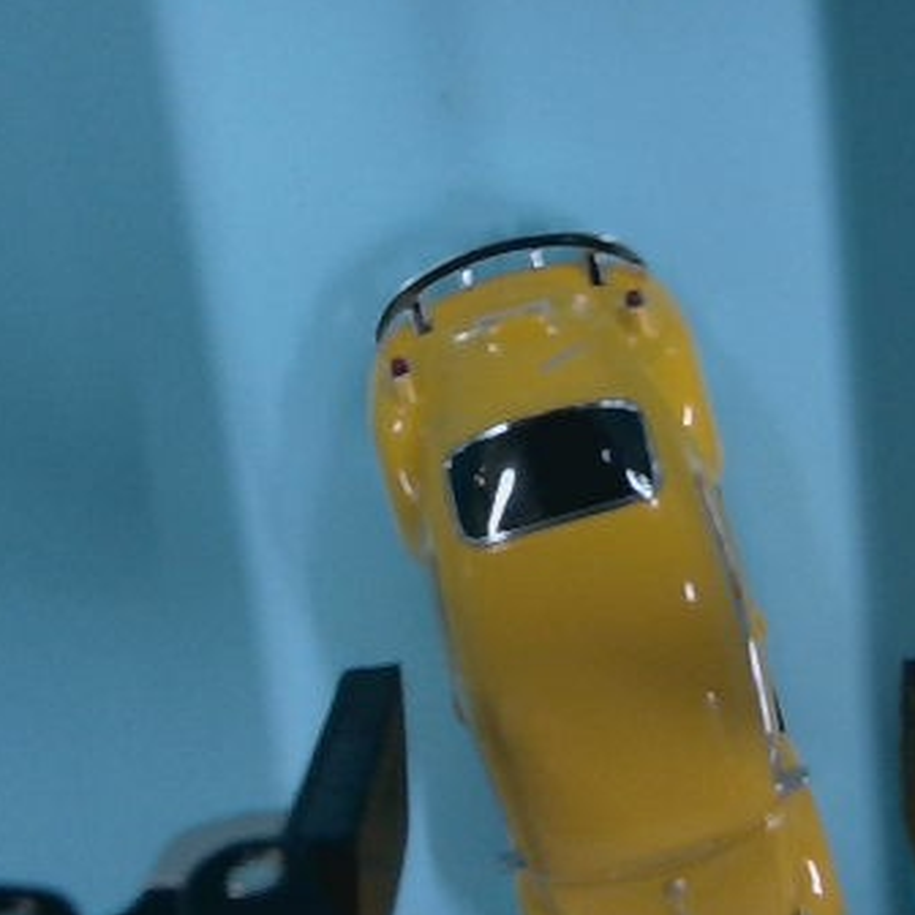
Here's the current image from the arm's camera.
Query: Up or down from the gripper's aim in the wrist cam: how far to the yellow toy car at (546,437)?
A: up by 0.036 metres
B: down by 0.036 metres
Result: A
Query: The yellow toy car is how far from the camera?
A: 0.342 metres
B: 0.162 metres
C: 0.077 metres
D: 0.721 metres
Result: B
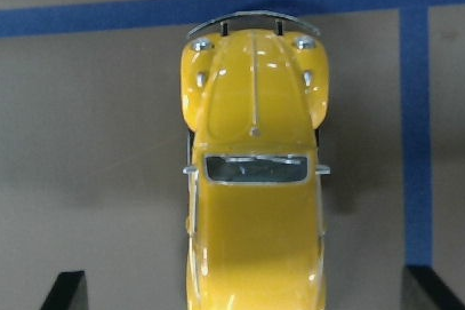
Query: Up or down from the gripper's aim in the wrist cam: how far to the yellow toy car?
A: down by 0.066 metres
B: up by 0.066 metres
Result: B
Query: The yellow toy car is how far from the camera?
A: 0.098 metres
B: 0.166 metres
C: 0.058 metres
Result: B
